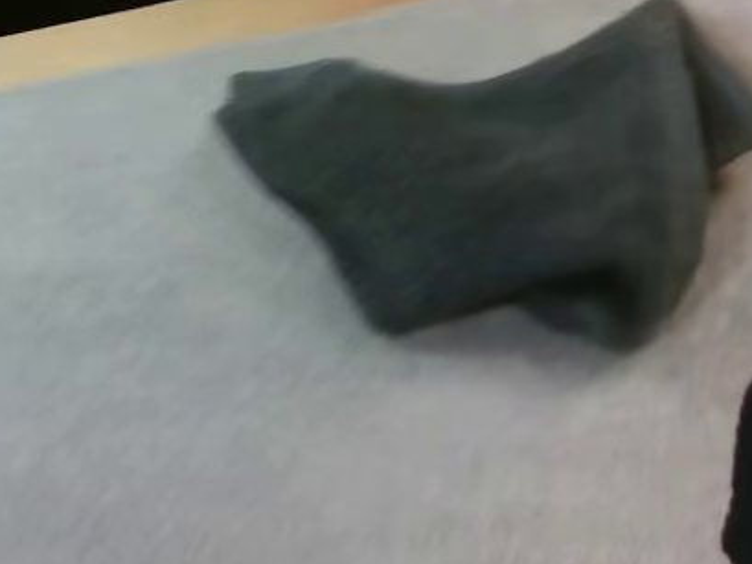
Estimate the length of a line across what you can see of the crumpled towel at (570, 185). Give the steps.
True span ≈ 16.8 cm
Edge pixels: (315, 233), (745, 154)
Apparent span = √((745 - 315)² + (233 - 154)²) = 437 px
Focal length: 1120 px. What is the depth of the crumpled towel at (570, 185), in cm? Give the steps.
Depth = focal length × true span / apparent span = 1120 × 16.8 / 437 = 43.1 cm
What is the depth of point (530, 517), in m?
0.383
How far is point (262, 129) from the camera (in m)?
0.498
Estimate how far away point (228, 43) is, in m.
0.599
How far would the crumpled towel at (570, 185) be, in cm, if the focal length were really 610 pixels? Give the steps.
Depth = focal length × true span / apparent span = 610 × 16.8 / 437 = 23.5 cm
